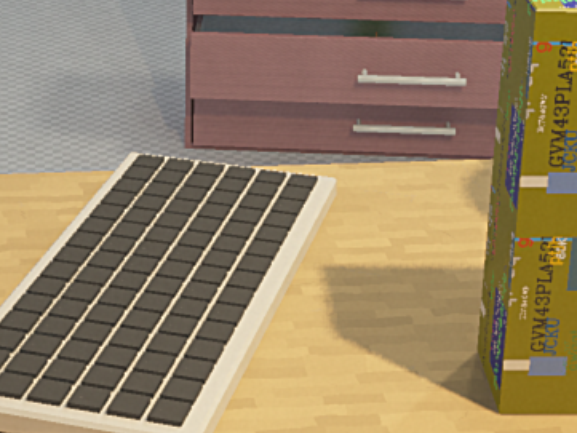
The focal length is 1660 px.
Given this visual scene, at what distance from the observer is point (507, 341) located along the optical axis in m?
0.768

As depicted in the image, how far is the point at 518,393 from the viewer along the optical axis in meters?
0.780

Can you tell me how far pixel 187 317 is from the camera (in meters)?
0.825

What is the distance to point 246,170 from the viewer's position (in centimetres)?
99.0

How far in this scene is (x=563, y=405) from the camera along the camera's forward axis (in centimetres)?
78.4

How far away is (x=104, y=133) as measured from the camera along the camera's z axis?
2762mm

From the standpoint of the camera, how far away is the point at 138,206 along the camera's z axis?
36.92 inches

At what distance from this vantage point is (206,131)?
2688mm
